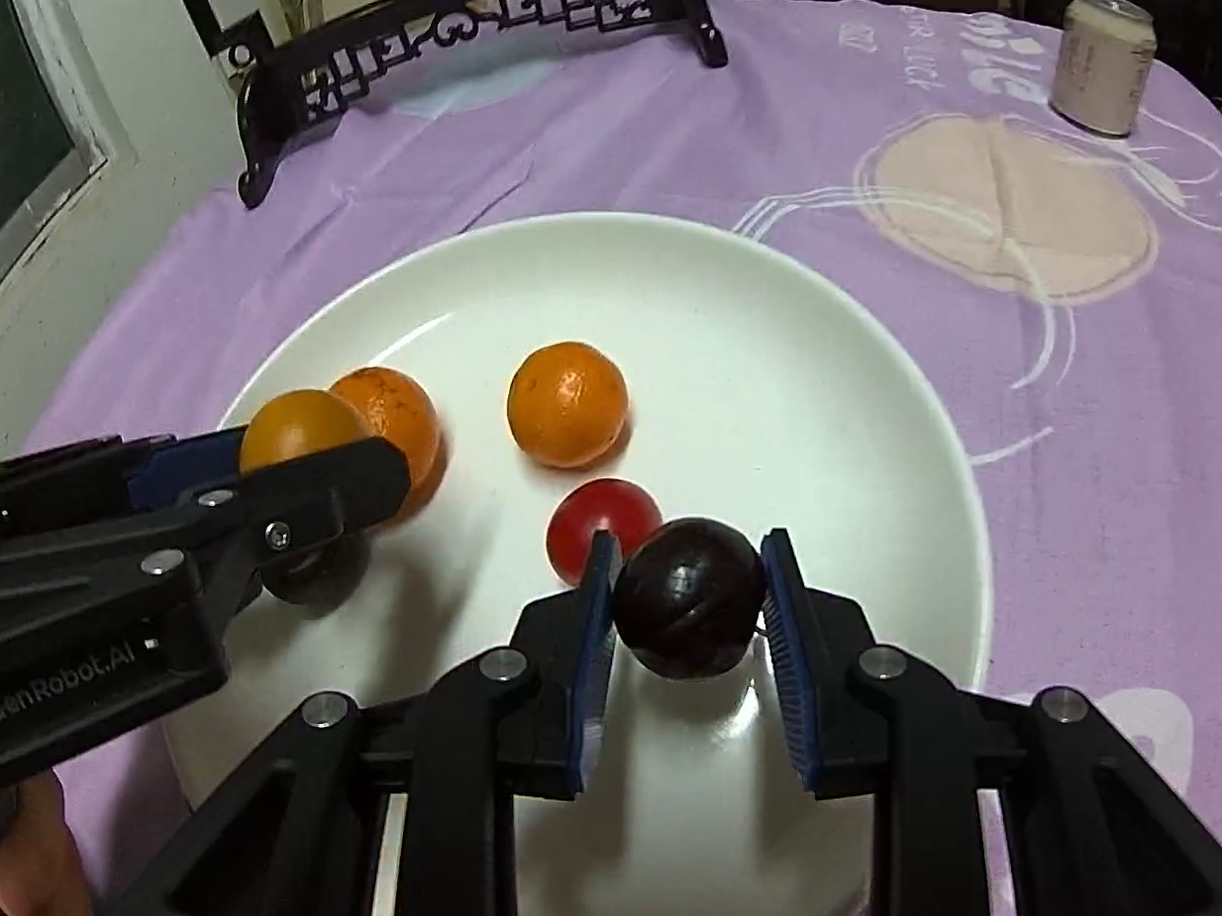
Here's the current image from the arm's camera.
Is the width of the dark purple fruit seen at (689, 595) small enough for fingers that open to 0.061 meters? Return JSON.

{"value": true}

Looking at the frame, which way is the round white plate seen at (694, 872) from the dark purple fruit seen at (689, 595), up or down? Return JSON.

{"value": "down"}

